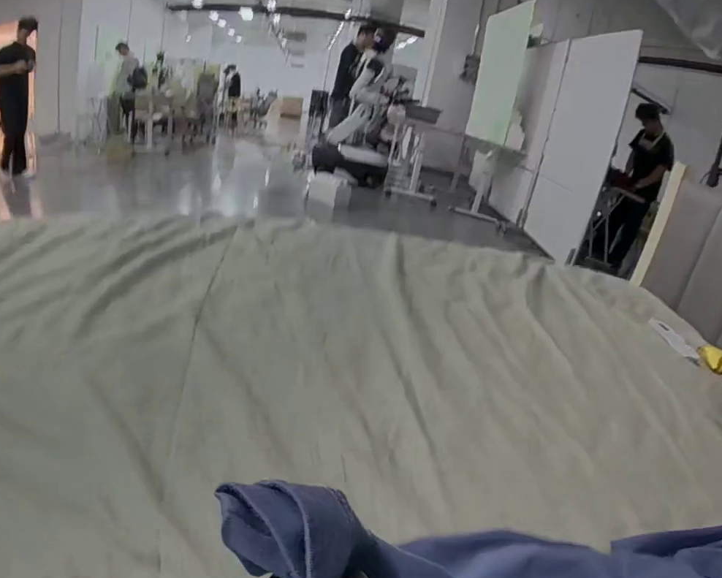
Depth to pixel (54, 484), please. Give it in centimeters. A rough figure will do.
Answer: 22 centimeters
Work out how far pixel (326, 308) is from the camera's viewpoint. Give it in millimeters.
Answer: 525 millimeters
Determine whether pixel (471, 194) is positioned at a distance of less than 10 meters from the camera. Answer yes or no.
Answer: Yes
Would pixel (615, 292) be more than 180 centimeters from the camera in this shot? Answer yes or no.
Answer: No
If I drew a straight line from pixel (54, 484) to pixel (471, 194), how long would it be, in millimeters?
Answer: 4898 millimeters
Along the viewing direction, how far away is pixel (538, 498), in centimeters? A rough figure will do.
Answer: 30 centimeters
